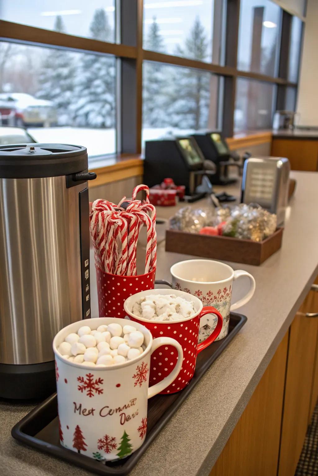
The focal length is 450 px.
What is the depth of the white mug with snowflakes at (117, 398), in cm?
46.4
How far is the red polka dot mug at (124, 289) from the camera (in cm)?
65.5
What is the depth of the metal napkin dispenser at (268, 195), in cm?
158.4
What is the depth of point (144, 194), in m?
0.708
